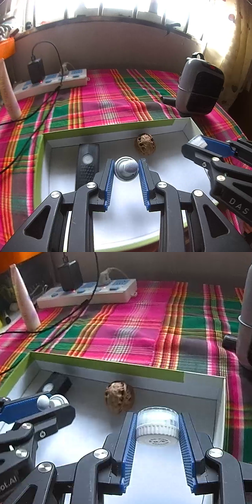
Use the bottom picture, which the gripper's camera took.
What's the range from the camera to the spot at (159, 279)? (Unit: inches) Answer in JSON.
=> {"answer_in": 18.3}
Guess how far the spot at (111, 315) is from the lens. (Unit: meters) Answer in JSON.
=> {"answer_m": 0.318}
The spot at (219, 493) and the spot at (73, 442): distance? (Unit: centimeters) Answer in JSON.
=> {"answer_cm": 14.8}
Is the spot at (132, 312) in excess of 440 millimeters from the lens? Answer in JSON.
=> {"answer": false}
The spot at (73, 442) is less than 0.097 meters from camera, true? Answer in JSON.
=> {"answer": false}
